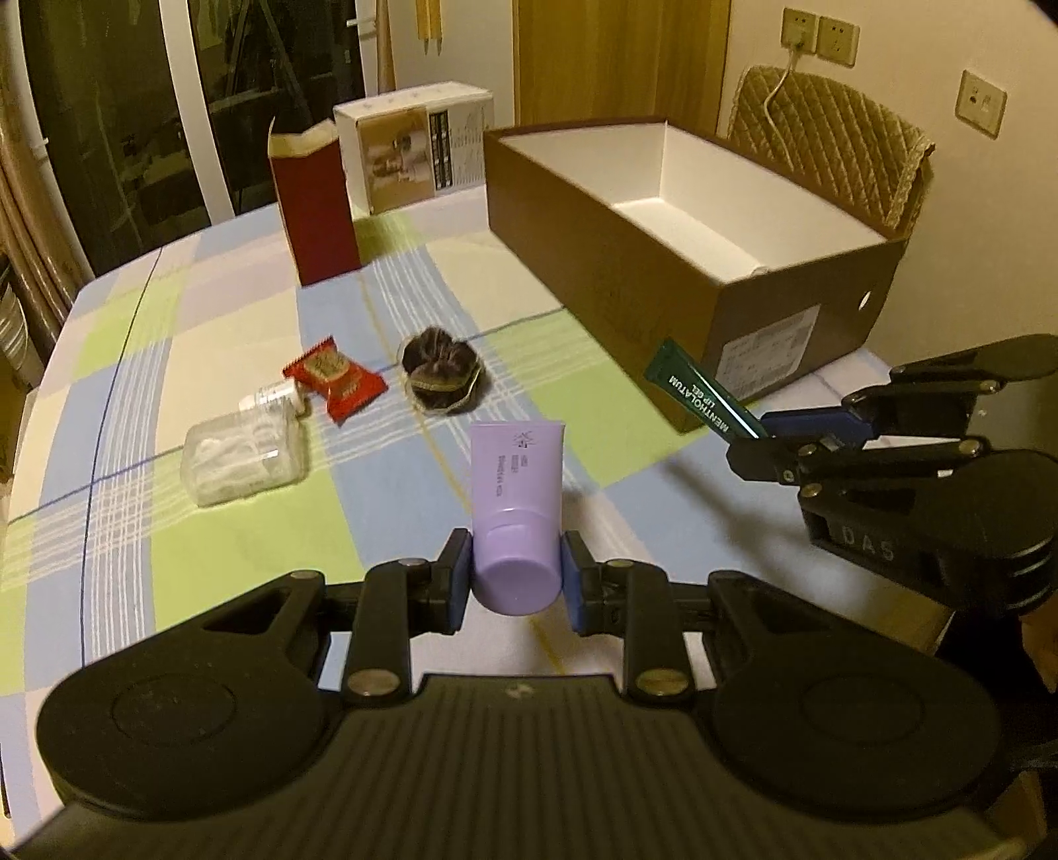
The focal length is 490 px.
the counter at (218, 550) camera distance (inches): 10
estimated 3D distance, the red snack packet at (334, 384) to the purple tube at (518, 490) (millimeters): 224
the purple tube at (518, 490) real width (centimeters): 3
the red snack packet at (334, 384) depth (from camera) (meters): 0.33
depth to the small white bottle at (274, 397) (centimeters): 32
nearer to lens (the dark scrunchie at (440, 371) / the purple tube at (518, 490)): purple tube
